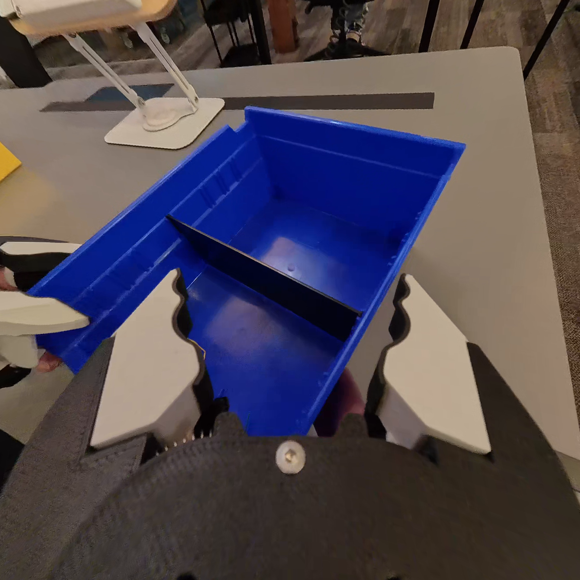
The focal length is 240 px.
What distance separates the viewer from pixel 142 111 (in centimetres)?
51.5

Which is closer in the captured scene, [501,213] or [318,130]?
[318,130]

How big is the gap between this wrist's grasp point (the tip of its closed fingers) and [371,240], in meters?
0.15

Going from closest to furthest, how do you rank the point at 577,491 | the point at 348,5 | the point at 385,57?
the point at 577,491 → the point at 385,57 → the point at 348,5

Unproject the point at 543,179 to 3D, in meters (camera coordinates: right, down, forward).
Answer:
(1.149, -0.502, 1.104)

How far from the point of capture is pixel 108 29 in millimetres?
3043

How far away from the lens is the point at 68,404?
0.06 meters

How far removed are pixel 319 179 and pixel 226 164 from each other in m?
0.10

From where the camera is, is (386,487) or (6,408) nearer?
(386,487)

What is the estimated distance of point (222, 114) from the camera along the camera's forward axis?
0.47 meters

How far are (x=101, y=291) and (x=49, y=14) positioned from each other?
1.468 feet

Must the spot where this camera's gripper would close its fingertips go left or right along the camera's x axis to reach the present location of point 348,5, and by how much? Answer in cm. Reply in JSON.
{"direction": "right", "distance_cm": 37.4}

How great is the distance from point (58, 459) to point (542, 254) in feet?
1.13

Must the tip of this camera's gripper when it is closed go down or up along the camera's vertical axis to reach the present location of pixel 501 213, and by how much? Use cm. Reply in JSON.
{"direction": "up", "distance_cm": 6.7}

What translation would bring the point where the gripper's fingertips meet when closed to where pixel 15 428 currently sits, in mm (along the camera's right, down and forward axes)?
(-267, 149, 83)

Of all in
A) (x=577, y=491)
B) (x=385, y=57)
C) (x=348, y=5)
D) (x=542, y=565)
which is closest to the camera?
(x=542, y=565)

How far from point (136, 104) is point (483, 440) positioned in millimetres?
714

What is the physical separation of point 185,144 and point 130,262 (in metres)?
0.33

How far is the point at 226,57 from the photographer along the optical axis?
2.19 metres

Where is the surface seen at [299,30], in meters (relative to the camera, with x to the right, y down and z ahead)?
(0.094, -2.638, 2.472)

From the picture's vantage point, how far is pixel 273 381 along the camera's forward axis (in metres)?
0.21

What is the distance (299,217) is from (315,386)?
198mm

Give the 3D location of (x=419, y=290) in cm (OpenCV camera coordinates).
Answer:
(5.8, 0.0, 10.9)

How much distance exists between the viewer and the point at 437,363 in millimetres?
75

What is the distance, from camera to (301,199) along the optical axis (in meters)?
0.31

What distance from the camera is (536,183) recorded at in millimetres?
269

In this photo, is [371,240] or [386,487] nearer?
[386,487]
